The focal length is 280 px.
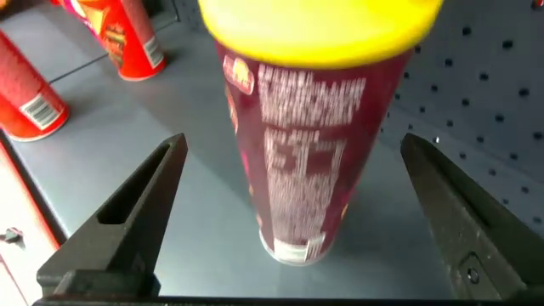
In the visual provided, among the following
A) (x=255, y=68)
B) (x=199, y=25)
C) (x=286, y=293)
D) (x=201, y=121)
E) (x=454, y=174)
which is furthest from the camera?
(x=199, y=25)

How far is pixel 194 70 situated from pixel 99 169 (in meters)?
0.174

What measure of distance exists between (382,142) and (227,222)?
7.00 inches

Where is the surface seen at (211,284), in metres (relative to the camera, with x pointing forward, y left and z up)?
(0.218, 0.048, -0.102)

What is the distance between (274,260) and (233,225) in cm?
4.7

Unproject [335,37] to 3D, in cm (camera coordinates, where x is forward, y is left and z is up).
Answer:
(6.2, -1.4, 2.6)

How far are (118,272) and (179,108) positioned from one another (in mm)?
292

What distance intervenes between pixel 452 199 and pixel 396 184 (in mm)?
192

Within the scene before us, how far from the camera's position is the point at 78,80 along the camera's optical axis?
37.2cm

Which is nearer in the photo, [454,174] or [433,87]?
[454,174]

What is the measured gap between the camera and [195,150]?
0.296m

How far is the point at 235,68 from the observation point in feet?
0.254

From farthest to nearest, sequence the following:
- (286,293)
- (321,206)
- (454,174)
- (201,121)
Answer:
(201,121)
(286,293)
(321,206)
(454,174)

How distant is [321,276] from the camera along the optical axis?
221 mm

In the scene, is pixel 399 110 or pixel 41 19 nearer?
pixel 399 110

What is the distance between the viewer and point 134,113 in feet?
1.087

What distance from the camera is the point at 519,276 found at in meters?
0.064

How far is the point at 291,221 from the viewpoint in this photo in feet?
0.487

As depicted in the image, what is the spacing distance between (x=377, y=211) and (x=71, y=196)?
0.942 ft

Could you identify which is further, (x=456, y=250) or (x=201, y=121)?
(x=201, y=121)

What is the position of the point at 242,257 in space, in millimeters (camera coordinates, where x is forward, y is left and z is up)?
(230, 25, -86)

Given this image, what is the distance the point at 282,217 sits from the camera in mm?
147

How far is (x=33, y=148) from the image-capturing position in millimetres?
300
